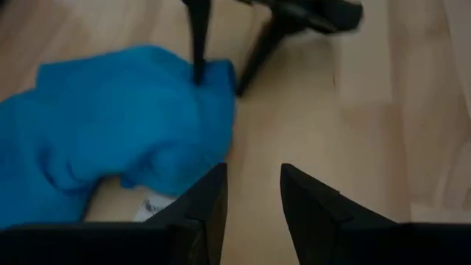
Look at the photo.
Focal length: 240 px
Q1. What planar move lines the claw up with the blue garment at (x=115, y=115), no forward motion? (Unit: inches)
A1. 4.2in to the left and 0.2in up, roughly.

